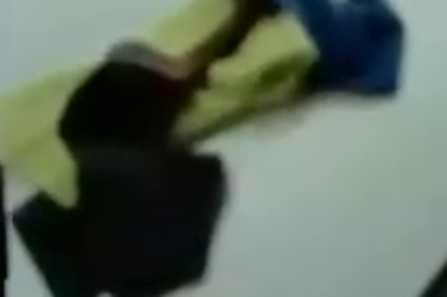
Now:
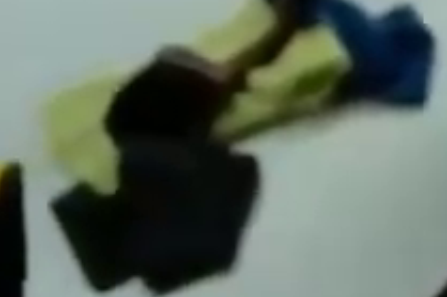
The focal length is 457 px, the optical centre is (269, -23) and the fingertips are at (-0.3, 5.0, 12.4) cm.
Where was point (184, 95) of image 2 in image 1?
[140, 99]
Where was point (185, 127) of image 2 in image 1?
[142, 130]
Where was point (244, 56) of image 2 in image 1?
[204, 49]
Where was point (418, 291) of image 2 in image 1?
[399, 293]
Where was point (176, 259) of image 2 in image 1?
[145, 271]
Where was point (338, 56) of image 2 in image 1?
[304, 45]
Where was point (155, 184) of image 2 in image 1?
[115, 195]
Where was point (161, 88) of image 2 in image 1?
[115, 91]
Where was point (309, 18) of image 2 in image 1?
[271, 4]
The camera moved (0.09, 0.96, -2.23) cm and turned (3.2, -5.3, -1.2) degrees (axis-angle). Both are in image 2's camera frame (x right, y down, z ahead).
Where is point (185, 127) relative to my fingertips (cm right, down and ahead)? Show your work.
In image 1: (142, 130)
Lens distortion: too large to triangulate
Depth by eye ≈ 30.5 cm
Right of the camera ≈ -5.9 cm
Down from the camera ≈ 10.6 cm
From the fingertips = (right, down, depth) - fingertips = (-5.9, 10.6, 30.5) - (-0.3, 5.0, 12.4) = (-5.6, 5.6, 18.1) cm
Is that point where the fingertips would close? no
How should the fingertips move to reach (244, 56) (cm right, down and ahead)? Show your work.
In image 1: (204, 49)
Lens distortion: small
Corrected for the turn = (204, 49) rotated by (-3.2, 5.3, 1.2) degrees = (244, 74)
Disparity in y = 74 - 56 = 18 px
Pixels from centre = 74 - (-23) = 97 px
Depth = (focal length × move down - pixels from centre × move ahead) / disparity = (457 × 0.96 - 97 × (-2.23)) / 18 = (438.72 - (-216.31)) / 18 = 655.03 / 18 = 36.4 cm
Right of the camera = (x - centre x) × depth / focal length = (244 - 269) × 36.4 / 457 = -2.0 cm
Down from the camera = (y - centre y) × depth / focal length = (56 - (-23)) × 36.4 / 457 = 6.3 cm
From the fingertips = (right, down, depth) - fingertips = (-2.0, 6.3, 36.4) - (-0.3, 5.0, 12.4) = (-1.7, 1.3, 24.0) cm
Is that point where the fingertips would close? no
